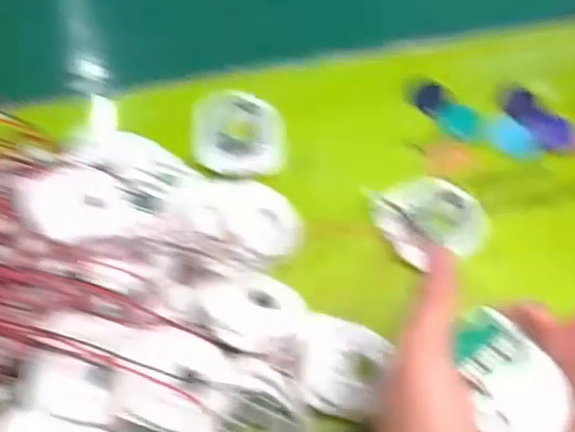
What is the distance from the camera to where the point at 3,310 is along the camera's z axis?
28.4 centimetres

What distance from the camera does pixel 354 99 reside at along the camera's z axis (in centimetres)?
44.9

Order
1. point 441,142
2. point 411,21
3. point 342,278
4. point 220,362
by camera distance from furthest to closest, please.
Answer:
point 411,21 → point 441,142 → point 342,278 → point 220,362

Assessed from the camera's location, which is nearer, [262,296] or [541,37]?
[262,296]

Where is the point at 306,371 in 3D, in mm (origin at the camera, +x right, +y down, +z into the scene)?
(10, 78, 339)

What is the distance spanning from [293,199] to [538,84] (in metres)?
0.19

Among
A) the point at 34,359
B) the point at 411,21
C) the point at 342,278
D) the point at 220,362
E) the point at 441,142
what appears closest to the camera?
the point at 34,359

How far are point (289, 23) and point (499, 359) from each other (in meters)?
1.00

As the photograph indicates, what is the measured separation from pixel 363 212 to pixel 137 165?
0.436 feet

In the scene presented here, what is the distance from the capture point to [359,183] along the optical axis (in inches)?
16.18

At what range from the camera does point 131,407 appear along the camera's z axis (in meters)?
0.30

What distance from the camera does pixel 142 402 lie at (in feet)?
1.00

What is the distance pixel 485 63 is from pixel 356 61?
3.42 inches

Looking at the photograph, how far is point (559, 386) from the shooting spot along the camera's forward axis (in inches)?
11.81

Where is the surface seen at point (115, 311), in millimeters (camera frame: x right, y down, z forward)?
(-80, 44, 309)

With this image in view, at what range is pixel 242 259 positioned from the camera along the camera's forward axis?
1.159ft

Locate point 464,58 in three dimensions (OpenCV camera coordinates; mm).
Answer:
(122, -109, 467)

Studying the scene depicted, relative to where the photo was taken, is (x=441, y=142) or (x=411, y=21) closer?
(x=441, y=142)

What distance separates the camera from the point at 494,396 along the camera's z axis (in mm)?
292

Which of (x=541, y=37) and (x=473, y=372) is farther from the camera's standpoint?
(x=541, y=37)

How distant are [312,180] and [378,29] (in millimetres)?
855

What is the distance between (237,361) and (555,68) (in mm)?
294

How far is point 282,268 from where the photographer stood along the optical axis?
1.188 ft
